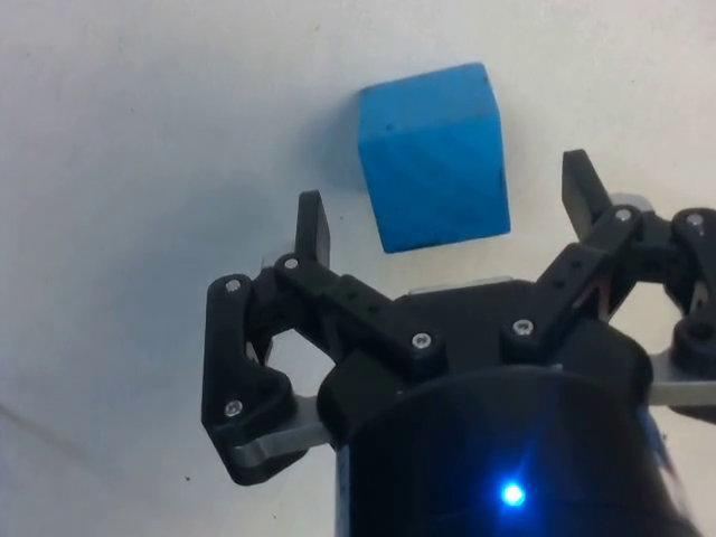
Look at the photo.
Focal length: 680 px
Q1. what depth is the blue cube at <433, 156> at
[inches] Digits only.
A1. 9.3

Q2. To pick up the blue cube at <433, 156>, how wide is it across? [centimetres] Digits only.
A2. 4.8

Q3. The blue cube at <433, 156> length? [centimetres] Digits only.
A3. 6.8

